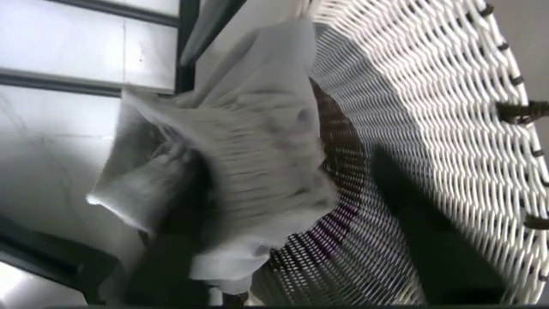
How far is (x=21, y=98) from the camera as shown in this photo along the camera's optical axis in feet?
1.507

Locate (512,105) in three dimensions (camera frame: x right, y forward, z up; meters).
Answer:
(0.214, 0.243, 0.044)

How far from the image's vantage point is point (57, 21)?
1.509ft

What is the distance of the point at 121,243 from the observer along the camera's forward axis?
561 millimetres

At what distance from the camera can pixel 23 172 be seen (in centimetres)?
47.9

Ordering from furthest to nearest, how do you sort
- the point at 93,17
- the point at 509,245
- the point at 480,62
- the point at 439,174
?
the point at 93,17 > the point at 439,174 > the point at 509,245 > the point at 480,62

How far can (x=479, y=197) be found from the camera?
0.335 metres

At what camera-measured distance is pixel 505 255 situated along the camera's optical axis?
320 mm

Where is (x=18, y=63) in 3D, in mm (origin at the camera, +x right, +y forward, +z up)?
(-418, 450, 150)

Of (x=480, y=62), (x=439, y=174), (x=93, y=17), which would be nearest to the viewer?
(x=480, y=62)

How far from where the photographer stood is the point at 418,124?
1.205ft

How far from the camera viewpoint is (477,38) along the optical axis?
0.230 metres

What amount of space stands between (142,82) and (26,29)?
0.187 metres

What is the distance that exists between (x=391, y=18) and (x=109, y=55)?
471 millimetres

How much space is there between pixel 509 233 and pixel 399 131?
0.177 metres

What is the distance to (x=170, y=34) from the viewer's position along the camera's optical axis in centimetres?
52.5

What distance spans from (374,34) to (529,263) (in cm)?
30.5

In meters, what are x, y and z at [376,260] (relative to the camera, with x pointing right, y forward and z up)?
(0.184, 0.488, -0.188)

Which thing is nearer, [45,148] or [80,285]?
[80,285]

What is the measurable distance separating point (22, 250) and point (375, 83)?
0.475 meters

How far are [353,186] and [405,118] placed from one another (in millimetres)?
226

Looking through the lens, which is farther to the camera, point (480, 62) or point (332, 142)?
point (332, 142)

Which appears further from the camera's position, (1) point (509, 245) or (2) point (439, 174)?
(2) point (439, 174)
